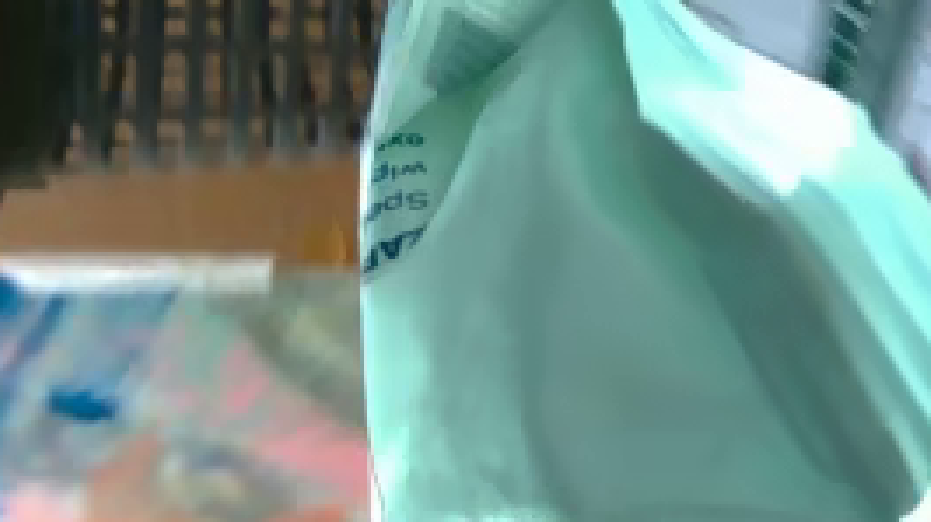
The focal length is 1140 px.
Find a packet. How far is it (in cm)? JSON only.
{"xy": [680, 338], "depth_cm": 7.2}
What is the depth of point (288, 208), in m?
1.010
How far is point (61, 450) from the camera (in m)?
1.057
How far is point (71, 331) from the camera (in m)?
1.011
